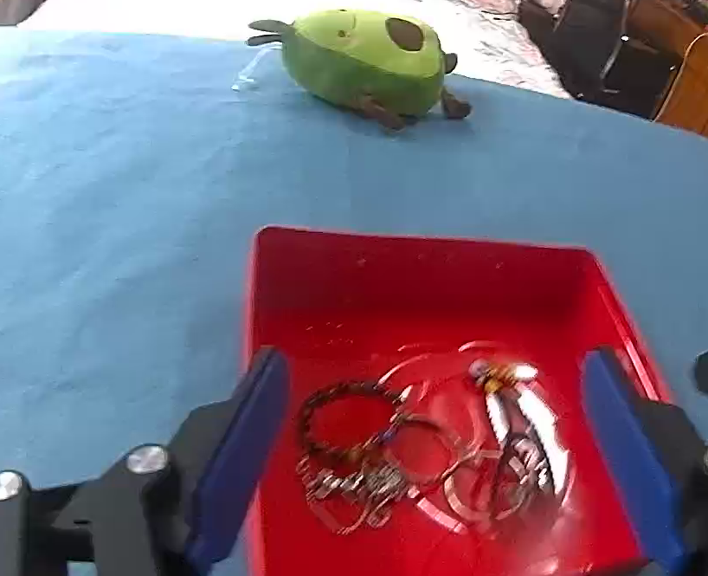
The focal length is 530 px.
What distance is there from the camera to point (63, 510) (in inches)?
3.13

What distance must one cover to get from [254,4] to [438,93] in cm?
116.8

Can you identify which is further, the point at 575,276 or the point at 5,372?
the point at 575,276

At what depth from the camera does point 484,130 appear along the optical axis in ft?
1.894

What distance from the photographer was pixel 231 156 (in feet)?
1.516

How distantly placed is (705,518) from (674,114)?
2543 millimetres

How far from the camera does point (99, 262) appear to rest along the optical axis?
0.358m

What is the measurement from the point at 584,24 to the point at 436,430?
2351 millimetres

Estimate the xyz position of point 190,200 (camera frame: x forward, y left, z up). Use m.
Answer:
(0.417, 0.134, 0.068)

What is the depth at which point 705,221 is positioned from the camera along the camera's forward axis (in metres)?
0.556

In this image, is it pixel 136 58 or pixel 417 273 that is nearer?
pixel 417 273

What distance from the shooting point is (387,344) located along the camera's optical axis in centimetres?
36.5

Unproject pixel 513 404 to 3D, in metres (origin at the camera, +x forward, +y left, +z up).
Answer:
(0.343, -0.105, -0.081)

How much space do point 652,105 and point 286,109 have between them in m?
2.218

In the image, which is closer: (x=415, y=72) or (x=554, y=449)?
(x=554, y=449)

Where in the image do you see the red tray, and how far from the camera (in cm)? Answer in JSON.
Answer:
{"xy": [434, 263], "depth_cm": 36.6}

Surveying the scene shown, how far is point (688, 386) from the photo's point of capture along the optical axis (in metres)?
0.378

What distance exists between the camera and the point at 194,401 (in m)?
0.308
